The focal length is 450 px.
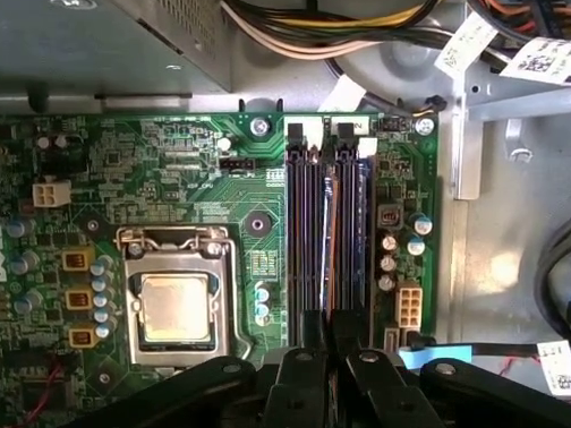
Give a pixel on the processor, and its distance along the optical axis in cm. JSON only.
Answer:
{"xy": [173, 307], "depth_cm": 20.6}

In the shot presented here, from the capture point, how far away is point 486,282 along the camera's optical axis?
0.738ft

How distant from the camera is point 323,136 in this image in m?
0.195

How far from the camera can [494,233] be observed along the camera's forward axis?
221 millimetres

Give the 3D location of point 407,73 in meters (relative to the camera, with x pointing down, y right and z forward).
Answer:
(-0.065, 0.056, 0.202)

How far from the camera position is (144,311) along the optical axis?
0.206m

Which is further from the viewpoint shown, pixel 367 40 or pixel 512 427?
pixel 367 40

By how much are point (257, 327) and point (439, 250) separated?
0.310ft

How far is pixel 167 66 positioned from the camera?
12.6 cm

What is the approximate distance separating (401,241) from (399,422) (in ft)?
0.407

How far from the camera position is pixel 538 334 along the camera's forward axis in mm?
228

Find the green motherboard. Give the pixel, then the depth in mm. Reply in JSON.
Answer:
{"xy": [156, 172], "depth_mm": 200}

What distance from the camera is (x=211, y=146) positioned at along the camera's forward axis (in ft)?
0.651

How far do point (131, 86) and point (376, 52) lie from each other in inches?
4.22

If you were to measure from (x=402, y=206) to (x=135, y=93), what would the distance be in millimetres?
129

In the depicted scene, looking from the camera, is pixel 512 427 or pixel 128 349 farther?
pixel 128 349

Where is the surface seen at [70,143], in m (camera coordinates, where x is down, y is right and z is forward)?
(-0.031, -0.094, 0.197)

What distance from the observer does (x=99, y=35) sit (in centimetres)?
8.9

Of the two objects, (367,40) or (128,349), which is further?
(128,349)
